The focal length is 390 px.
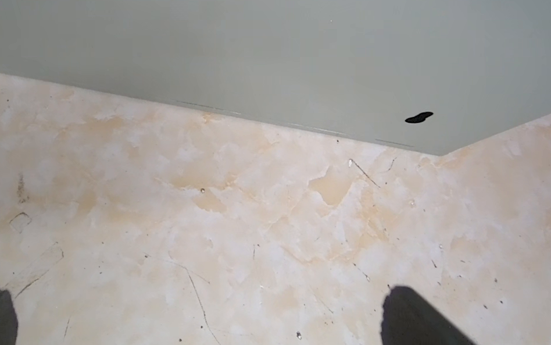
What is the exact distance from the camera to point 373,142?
39.9 cm

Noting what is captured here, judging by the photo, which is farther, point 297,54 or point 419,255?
point 419,255

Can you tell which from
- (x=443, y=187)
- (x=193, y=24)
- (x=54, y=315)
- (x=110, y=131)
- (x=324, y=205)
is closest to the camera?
(x=193, y=24)

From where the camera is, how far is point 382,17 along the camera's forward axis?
217mm

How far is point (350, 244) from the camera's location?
1.216 feet

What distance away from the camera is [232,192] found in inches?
13.42

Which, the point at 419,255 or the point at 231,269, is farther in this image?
the point at 419,255

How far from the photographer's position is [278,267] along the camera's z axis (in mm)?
342

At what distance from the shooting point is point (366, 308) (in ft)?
1.190

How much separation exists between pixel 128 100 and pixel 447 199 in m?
0.309

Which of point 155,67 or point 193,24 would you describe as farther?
point 155,67

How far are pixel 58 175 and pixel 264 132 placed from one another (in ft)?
0.594

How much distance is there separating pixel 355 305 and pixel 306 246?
5.6 cm

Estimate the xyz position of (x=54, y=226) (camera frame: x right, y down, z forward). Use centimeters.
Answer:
(-16.8, 3.9, 28.2)

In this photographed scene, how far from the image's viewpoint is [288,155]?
36.8 cm

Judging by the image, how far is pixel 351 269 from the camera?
14.38 inches

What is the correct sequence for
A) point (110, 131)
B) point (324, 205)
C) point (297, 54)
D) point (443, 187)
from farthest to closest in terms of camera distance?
point (443, 187) → point (324, 205) → point (110, 131) → point (297, 54)

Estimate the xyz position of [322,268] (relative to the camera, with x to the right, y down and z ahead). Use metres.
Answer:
(0.034, 0.070, 0.356)

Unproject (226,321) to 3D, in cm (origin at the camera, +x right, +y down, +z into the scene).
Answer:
(-4.0, 10.2, 31.8)

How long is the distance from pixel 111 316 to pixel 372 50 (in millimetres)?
248

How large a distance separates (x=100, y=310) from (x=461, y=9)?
0.289m

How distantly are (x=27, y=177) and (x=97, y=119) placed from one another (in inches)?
2.73

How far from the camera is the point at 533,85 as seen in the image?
0.288 m
